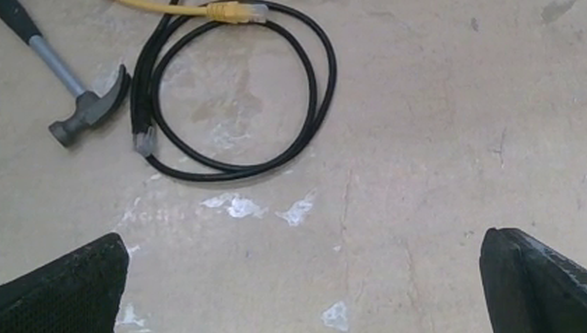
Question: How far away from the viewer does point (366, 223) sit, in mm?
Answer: Point (366, 223) sits about 384 mm away.

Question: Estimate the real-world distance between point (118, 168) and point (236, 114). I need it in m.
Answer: Straight line: 0.085 m.

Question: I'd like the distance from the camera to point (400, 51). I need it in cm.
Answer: It's roughly 42.8 cm from the lens.

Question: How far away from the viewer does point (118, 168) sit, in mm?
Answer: I'd estimate 406 mm.

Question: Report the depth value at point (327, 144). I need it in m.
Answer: The camera is 0.405 m from point (327, 144).

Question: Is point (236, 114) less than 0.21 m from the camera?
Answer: No.

